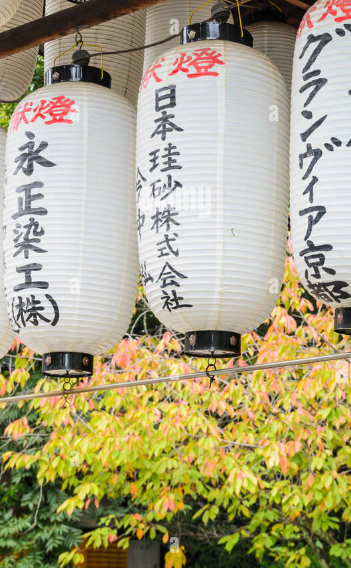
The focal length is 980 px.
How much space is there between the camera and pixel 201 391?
5753 millimetres

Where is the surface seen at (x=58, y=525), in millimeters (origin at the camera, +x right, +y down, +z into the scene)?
(-958, 1966, 8125)

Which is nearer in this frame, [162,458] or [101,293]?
[101,293]

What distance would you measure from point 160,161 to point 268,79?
32 cm

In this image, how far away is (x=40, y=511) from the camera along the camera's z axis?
27.4 feet

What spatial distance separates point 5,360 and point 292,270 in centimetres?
364

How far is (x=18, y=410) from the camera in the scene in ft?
26.2

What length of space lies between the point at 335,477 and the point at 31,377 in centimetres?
321

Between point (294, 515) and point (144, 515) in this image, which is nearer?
point (294, 515)

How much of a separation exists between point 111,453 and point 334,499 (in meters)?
1.35

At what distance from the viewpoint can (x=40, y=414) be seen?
6489 mm

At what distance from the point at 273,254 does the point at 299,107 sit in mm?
393

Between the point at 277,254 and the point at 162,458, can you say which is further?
the point at 162,458

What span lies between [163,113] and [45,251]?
0.46 metres

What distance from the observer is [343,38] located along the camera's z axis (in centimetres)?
199

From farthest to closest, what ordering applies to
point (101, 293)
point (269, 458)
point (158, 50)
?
point (269, 458) > point (158, 50) > point (101, 293)

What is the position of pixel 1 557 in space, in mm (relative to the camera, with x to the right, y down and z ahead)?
(-1403, 2202, 8056)

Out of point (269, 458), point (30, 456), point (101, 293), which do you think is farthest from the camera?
point (30, 456)

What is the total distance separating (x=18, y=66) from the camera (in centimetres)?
333

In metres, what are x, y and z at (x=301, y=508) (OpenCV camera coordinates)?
(0.77, 1.36, 6.07)

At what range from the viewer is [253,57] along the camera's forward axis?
89.4 inches

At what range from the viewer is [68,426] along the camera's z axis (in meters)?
6.30

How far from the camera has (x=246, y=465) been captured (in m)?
5.95
